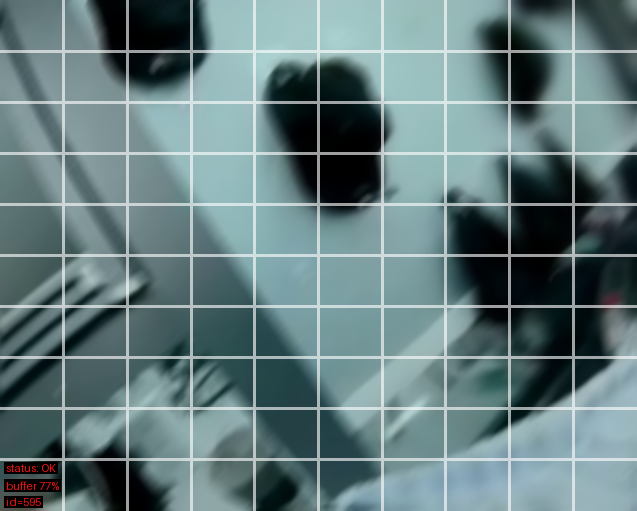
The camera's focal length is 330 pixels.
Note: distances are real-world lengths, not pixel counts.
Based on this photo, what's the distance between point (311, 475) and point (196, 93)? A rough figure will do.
521 millimeters
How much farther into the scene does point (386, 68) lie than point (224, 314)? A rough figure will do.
281 millimeters
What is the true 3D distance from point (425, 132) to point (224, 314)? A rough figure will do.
487 millimeters
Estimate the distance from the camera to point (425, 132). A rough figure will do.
590 millimeters
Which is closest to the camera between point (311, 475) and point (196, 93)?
point (311, 475)
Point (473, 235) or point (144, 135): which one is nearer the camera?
point (144, 135)
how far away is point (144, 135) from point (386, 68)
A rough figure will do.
455 millimeters
